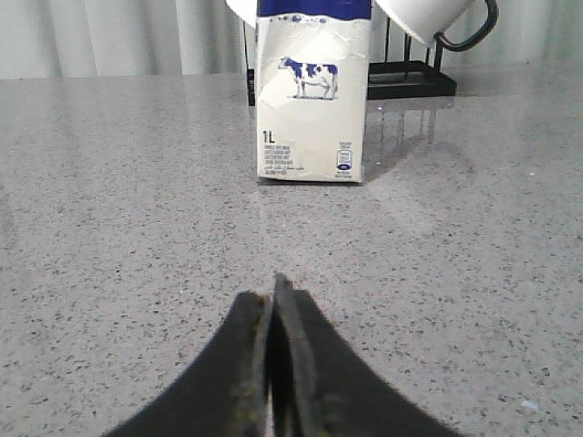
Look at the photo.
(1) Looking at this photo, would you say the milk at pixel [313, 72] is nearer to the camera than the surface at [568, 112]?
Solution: yes
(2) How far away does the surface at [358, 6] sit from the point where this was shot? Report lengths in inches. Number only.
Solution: 12.8
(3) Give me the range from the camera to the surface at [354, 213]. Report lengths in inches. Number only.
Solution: 13.5
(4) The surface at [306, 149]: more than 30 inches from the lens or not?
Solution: no
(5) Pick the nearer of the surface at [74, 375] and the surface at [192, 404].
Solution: surface at [192, 404]
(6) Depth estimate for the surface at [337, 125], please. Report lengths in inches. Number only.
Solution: 14.1
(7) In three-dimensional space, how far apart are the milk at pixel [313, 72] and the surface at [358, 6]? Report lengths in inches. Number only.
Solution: 1.9
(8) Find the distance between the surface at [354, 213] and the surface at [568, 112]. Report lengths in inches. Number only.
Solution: 12.1
